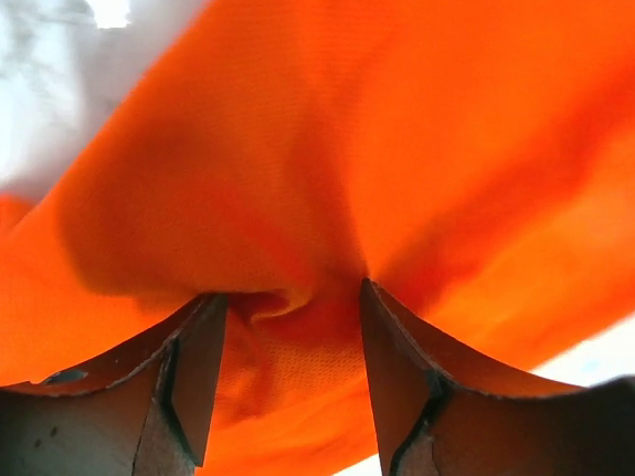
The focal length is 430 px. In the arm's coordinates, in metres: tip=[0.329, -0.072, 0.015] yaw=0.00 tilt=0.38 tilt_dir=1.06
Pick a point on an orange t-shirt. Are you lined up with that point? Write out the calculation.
Orange t-shirt: at (427, 133)
Going straight down, the gripper lands at: (290, 291)
Error right in the picture ≈ 0.041 m
Error up in the picture ≈ 0.053 m
Picture right, in the arm's axes = (cos(yaw), sin(yaw)) = (cos(0.00), sin(0.00)) = (1.000, 0.000)
Picture up, in the arm's axes = (-sin(yaw), cos(yaw)) = (0.000, 1.000)
Move = error right × picture right + error up × picture up = 0.041 × (1.000, 0.000) + 0.053 × (0.000, 1.000) = (0.041, 0.053) m
Target = tip + move = (0.329, -0.072) + (0.041, 0.053) = (0.370, -0.019) m
Length of the move = √(0.041² + 0.053²) = 0.067 m
Lined up (within 0.02 m)? 0.067 ≥ 0.02, so no
